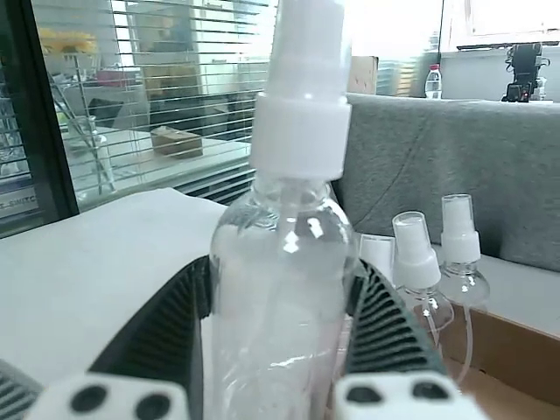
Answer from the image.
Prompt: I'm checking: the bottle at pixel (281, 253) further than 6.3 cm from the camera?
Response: yes

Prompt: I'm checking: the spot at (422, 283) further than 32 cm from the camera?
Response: no

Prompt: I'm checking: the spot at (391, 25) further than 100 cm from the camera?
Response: yes

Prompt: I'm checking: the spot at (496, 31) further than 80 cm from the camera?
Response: yes

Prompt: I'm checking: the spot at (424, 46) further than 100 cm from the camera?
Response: yes

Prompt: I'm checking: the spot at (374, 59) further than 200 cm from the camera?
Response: no

